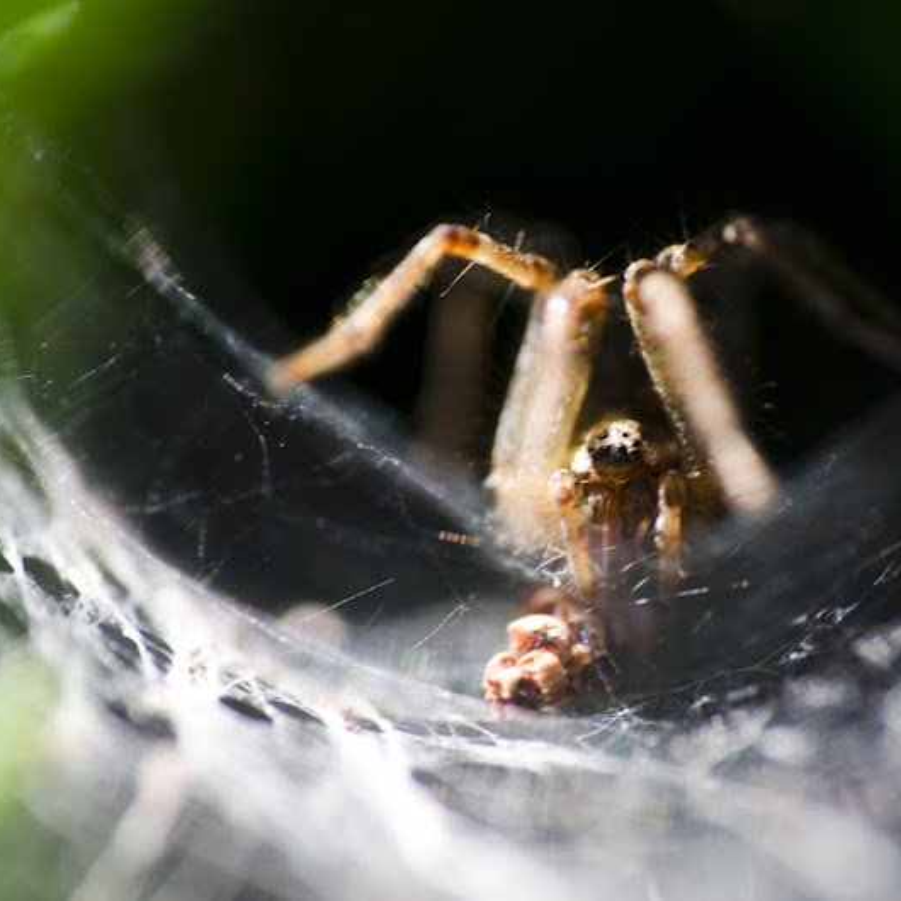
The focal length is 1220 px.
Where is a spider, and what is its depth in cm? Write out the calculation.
Position in the image: (595, 461)
Edge pixels: (580, 272), (606, 680)
Span in pixels = √((606 − 580)² + (680 − 272)²) = 409 px
Physical span ≈ 1.1 cm
Depth = focal length × physical span ÷ span in pixels = 1220 × 1.1 ÷ 409 = 3.3 cm
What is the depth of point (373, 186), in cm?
3.8
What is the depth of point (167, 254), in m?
0.032
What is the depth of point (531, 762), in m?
0.028
